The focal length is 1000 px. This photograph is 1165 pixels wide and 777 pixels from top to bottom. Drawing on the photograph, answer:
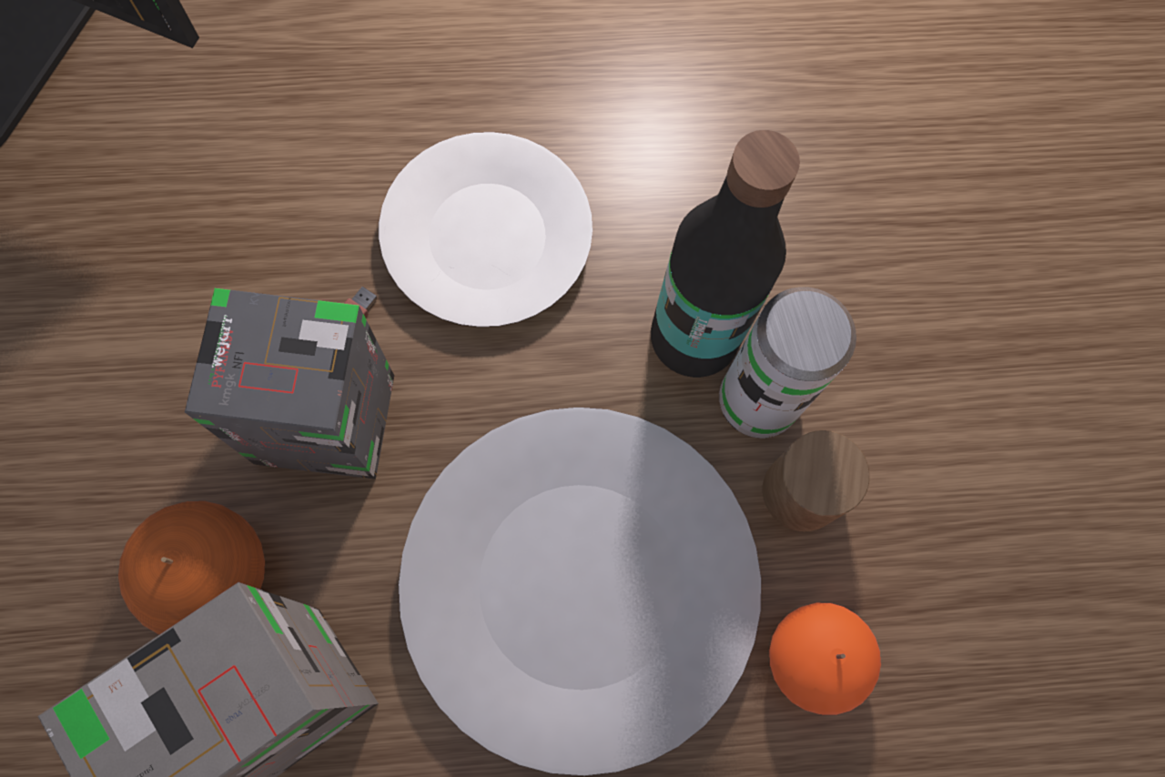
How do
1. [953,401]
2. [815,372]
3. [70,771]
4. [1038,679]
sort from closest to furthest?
[70,771]
[815,372]
[1038,679]
[953,401]

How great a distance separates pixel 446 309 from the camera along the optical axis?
648 mm

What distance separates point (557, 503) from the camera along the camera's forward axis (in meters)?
0.626

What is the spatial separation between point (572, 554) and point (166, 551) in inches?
9.20

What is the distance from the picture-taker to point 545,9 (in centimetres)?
73.6

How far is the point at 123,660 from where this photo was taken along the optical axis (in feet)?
1.437

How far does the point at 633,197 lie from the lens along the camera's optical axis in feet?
2.276

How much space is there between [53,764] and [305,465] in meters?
0.222

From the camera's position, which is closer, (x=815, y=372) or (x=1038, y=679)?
(x=815, y=372)

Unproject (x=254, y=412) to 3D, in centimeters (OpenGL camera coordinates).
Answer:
(-16.8, -1.2, -51.2)

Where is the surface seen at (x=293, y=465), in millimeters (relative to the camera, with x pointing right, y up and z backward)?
(-179, -48, -618)

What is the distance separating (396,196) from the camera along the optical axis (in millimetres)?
670

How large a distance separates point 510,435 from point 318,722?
211mm

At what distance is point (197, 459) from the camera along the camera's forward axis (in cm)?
63.2

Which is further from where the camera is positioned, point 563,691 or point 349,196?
point 349,196

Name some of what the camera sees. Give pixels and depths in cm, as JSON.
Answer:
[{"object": "box", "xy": [215, 695], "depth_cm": 43.5}]

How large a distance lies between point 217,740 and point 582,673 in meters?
0.230

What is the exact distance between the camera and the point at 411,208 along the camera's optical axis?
2.209 feet
